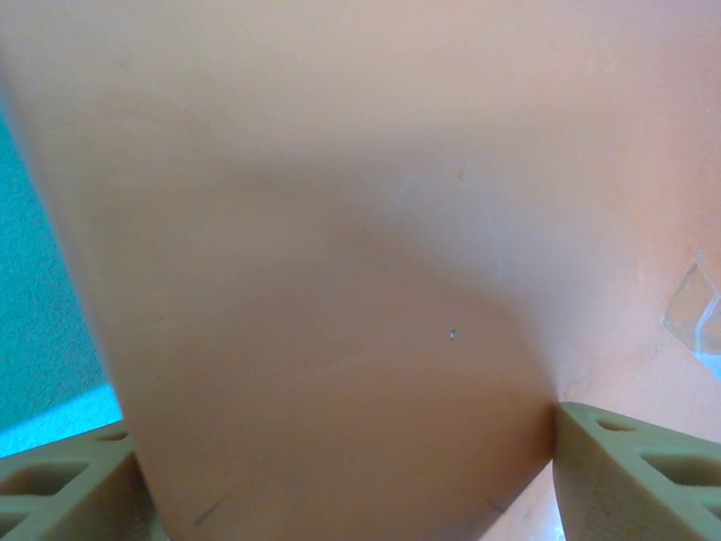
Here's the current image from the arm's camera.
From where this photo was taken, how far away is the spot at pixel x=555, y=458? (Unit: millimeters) approx. 89mm
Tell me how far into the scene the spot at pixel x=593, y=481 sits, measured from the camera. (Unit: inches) approx. 3.0in
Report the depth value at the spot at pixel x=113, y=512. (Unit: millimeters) approx. 69mm
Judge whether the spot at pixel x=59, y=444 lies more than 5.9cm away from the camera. yep
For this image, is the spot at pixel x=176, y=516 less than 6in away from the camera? yep
